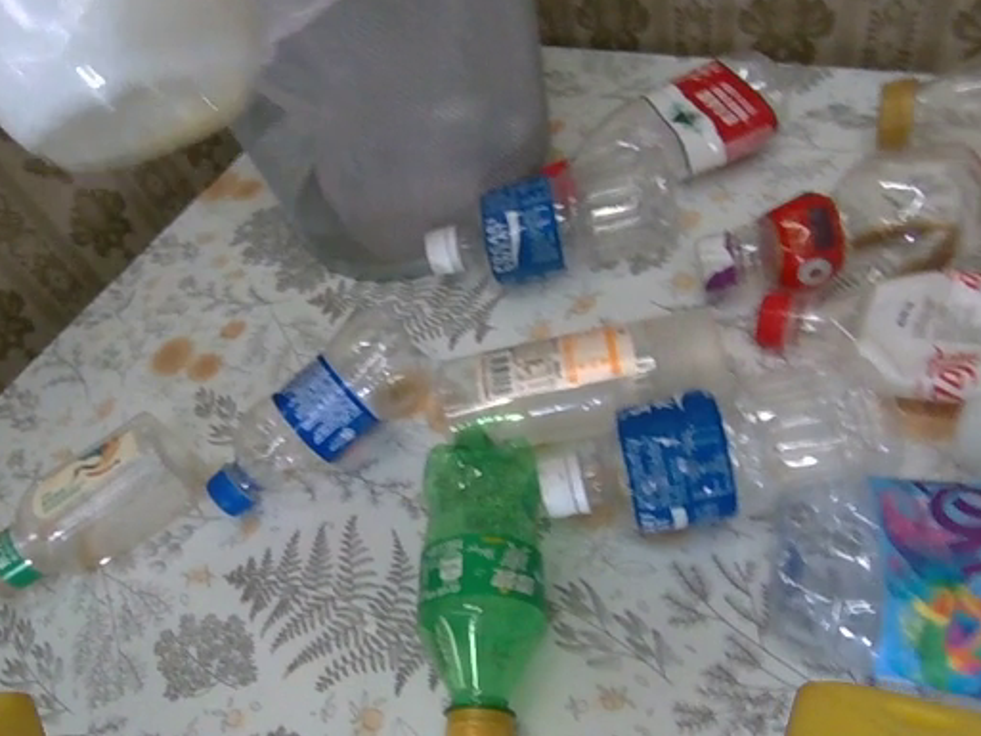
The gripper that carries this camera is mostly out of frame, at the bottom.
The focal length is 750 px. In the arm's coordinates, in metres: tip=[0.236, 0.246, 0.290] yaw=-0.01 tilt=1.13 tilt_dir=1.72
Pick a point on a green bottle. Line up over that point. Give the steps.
Green bottle: at (482, 574)
Where the gripper would land: below the picture
Error right in the picture ≈ -0.036 m
Error up in the picture ≈ 0.132 m
Picture right, in the arm's axes = (cos(yaw), sin(yaw)) = (cos(-0.01), sin(-0.01)) = (1.000, -0.010)
Picture up, in the arm's axes = (-sin(yaw), cos(yaw)) = (0.010, 1.000)
Move = error right × picture right + error up × picture up = -0.036 × (1.000, -0.010) + 0.132 × (0.010, 1.000) = (-0.035, 0.132) m
Goal = tip + move = (0.236, 0.246) + (-0.035, 0.132) = (0.201, 0.378) m
Length of the move = √((-0.035)² + 0.132²) = 0.137 m
Lined up to begin with (within 0.02 m)? 0.137 ≥ 0.02, so no
